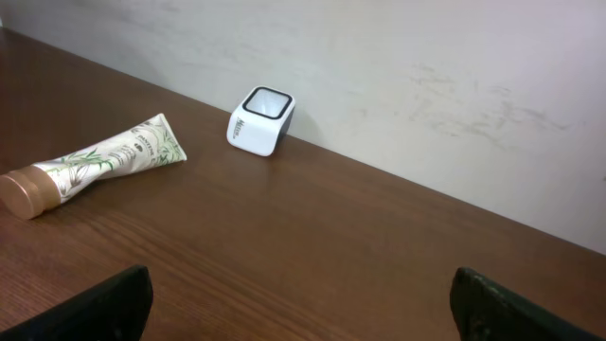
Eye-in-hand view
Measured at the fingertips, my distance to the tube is 0.321 m.
